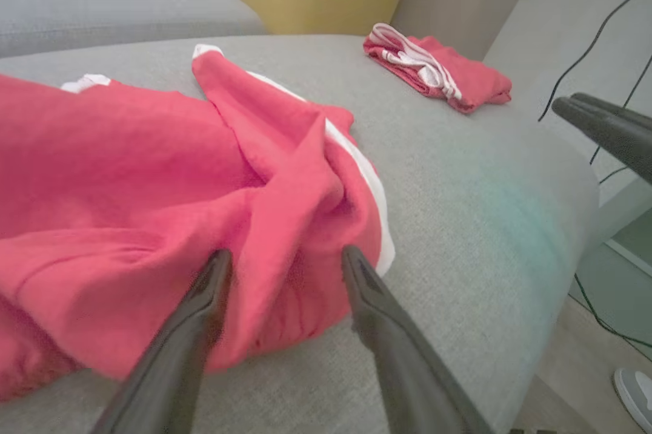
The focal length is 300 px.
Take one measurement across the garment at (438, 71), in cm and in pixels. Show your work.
Real span: about 21.8 cm
Opposite edges: (369, 35), (500, 104)
Span in pixels = sqrt((500 - 369)^2 + (104 - 35)^2) = 148 px
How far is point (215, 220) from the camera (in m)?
0.11
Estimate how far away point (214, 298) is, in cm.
8.1
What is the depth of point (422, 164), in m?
0.26
